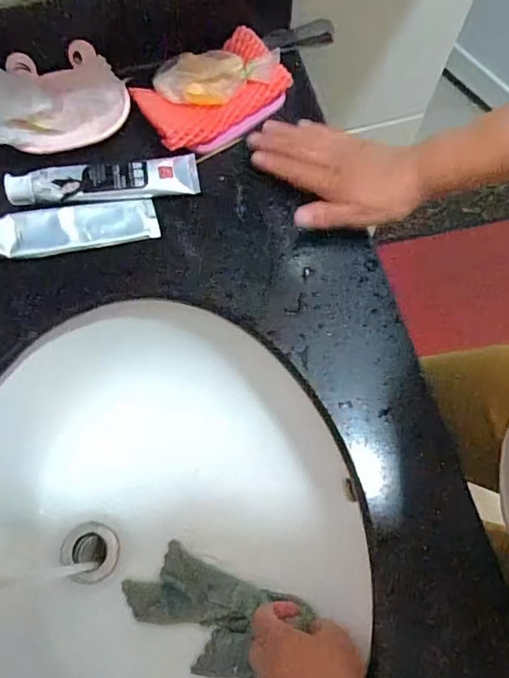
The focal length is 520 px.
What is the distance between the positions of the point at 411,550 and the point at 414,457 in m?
0.072

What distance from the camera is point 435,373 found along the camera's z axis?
1.889ft

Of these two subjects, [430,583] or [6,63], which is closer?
[430,583]

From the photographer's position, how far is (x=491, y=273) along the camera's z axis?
26.48 inches

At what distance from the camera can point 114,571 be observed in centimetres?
54.0

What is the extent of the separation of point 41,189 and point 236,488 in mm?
355

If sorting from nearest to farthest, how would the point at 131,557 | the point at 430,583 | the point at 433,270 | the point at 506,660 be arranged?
the point at 506,660, the point at 430,583, the point at 131,557, the point at 433,270

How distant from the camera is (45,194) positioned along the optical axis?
1.585 feet

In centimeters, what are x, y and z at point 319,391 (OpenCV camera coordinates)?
(5.5, 4.5, 44.8)

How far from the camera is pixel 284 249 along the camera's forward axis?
1.606ft

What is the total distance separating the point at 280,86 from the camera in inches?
21.34

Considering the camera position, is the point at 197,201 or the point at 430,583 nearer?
the point at 430,583

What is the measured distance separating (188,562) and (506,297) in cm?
50.6

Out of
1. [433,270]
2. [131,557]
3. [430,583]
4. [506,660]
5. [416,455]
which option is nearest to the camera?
[506,660]

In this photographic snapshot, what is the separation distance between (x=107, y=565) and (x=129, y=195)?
1.254ft

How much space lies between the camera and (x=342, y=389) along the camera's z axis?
44.7 cm

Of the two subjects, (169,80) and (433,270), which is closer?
(169,80)

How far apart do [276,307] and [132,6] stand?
1.118ft

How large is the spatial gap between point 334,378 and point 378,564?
15.0 cm

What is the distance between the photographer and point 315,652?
383mm

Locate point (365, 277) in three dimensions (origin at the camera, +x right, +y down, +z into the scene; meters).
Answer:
(0.101, -0.056, 0.481)

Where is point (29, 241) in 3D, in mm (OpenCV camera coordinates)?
(-209, -91, 476)

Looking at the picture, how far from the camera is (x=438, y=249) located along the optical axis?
674 millimetres
